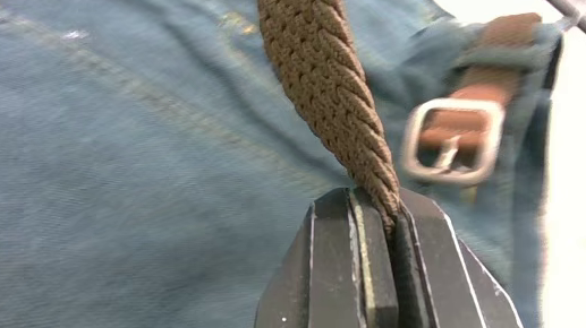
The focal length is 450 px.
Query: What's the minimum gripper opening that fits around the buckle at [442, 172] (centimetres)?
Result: 4.6 cm
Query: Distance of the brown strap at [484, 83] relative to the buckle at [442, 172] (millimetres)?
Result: 73 mm
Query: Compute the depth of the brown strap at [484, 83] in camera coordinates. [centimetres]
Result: 25.3 cm
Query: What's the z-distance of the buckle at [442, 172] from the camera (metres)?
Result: 0.213 m
